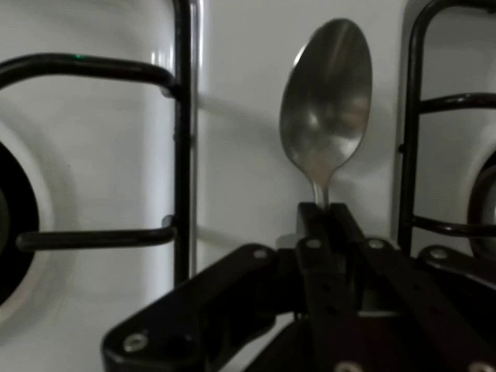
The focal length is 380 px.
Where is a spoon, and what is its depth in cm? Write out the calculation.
Pixel: (328, 95)
Edge pixels: (302, 172), (356, 24)
Size in the image = sqrt((356 - 302)^2 + (172 - 24)^2) = 158 px
Physical size: about 6.4 cm
Distance from the camera = focal length * physical size / size in the image = 380 * 6.4 / 158 = 15.4 cm
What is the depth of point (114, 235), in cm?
13.1
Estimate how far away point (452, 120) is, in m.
0.217
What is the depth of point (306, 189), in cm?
17.3
